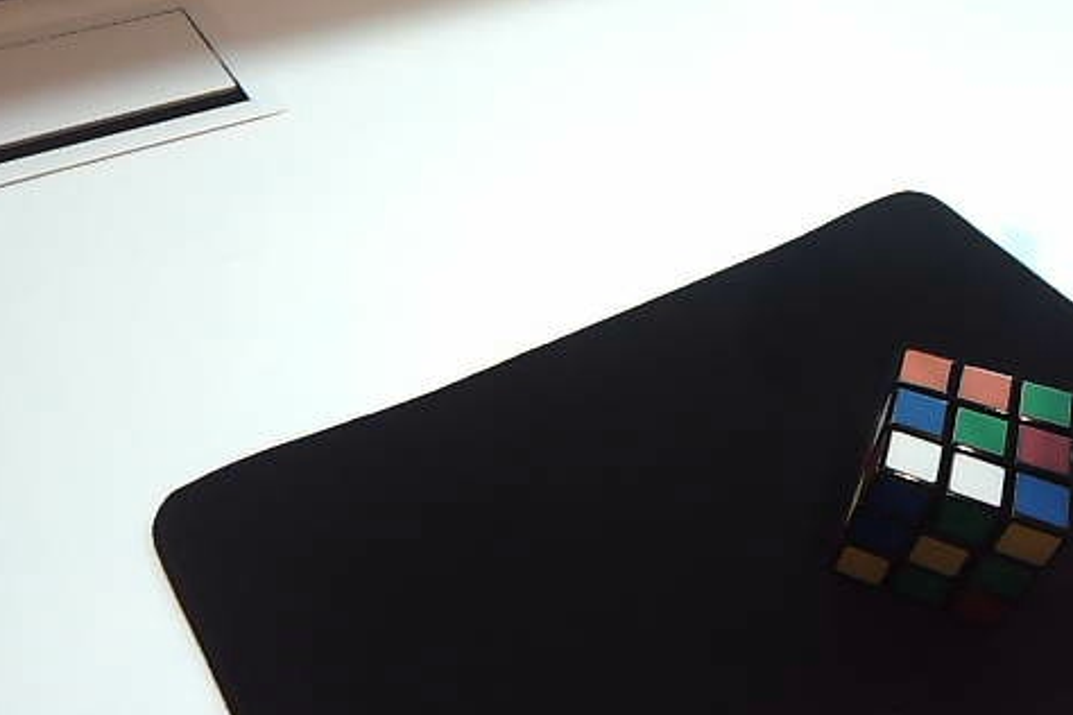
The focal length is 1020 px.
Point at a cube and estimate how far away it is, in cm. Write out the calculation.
Pixel: (958, 521)
Endpoints: (931, 604), (1007, 374)
Apparent size = √((1007 - 931)² + (604 - 374)²) = 242 px
Actual size ≈ 7.8 cm
Depth = focal length · actual size / apparent size = 1020 · 7.8 / 242 = 32.9 cm
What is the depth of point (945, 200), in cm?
49.9
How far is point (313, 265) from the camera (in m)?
0.422
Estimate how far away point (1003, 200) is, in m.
0.504
